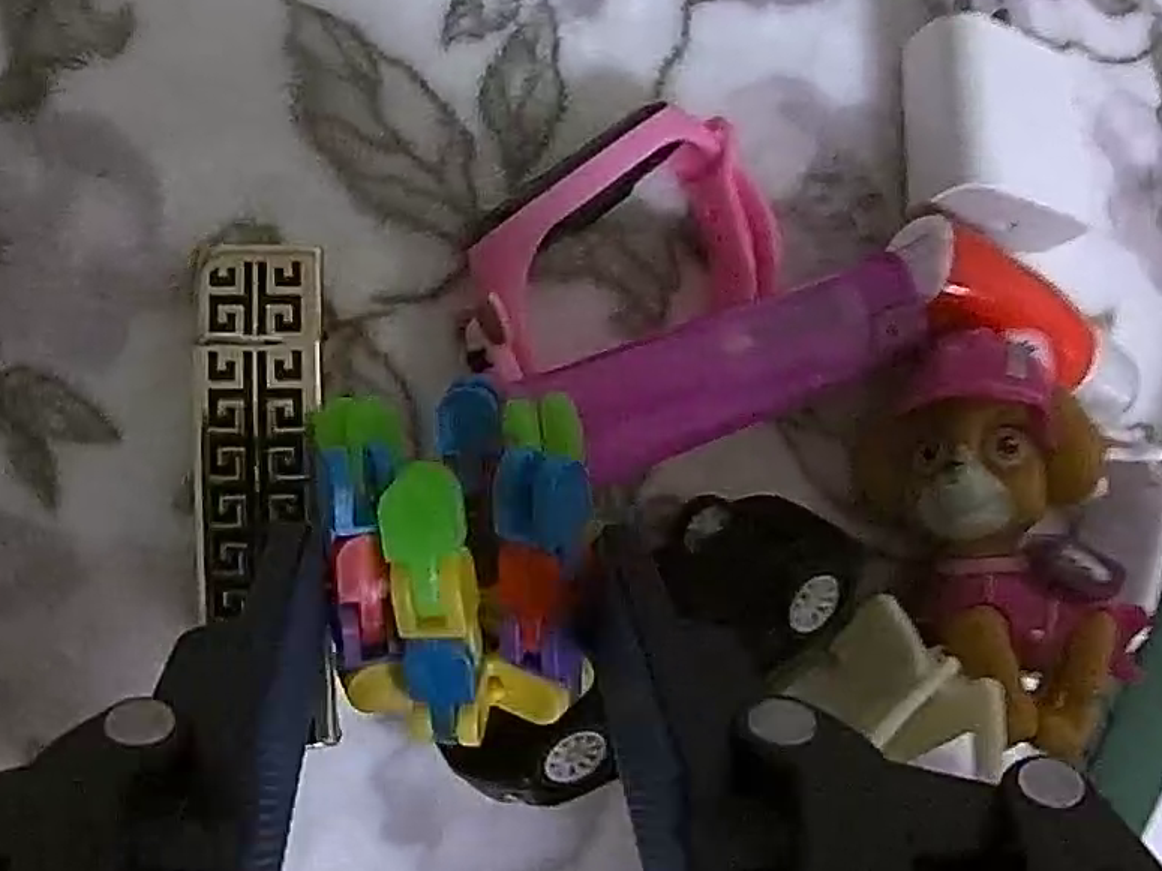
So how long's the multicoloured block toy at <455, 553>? 4.6 cm
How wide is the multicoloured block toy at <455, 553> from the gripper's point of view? 3.2 cm
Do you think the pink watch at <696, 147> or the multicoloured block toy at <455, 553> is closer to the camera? The multicoloured block toy
